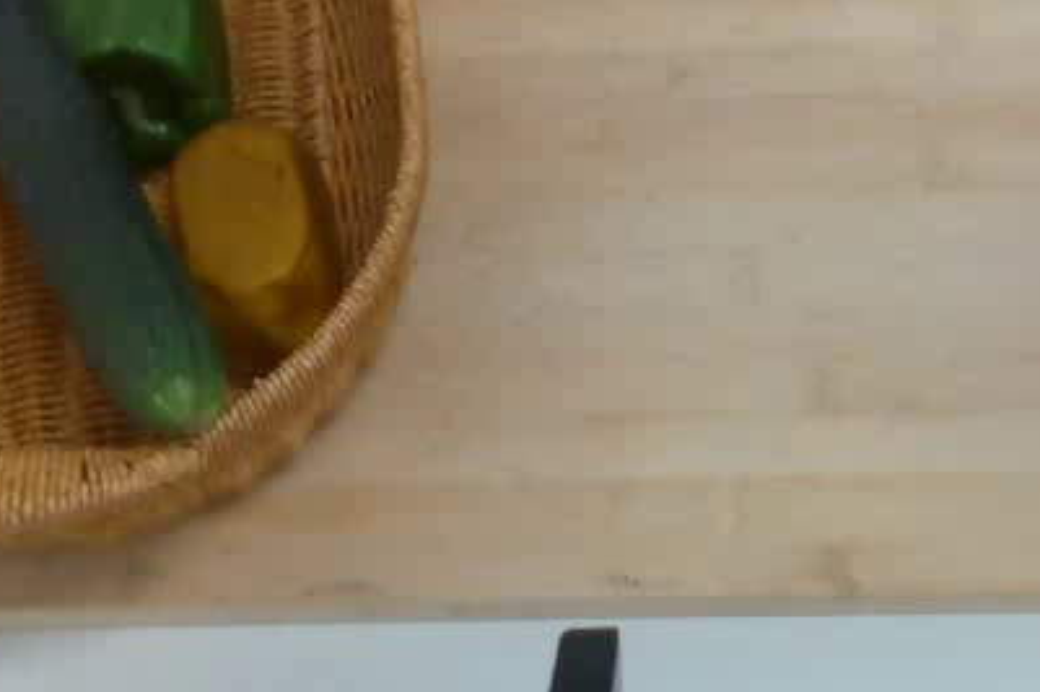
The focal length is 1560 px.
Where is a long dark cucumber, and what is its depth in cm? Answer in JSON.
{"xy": [71, 182], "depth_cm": 48.8}
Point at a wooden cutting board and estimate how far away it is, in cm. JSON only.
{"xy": [784, 260], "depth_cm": 59.2}
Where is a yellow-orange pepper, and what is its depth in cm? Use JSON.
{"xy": [252, 224], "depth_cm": 52.8}
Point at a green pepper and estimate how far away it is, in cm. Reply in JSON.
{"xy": [151, 16], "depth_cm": 56.5}
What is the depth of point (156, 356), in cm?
46.1
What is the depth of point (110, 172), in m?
0.494
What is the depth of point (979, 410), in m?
0.562
